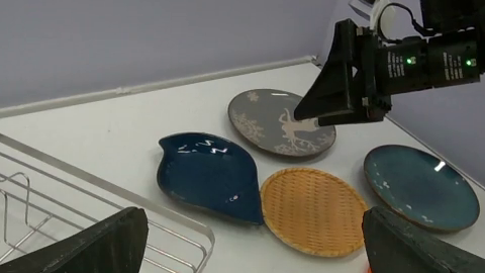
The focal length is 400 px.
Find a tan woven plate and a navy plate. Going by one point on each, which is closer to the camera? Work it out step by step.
Tan woven plate: at (312, 209), depth ≈ 61.3 cm
Navy plate: at (413, 182), depth ≈ 72.0 cm
Depths: 61.3 < 72.0
Answer: tan woven plate
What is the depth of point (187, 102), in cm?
76.4
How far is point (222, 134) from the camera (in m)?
0.71
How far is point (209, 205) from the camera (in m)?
0.55
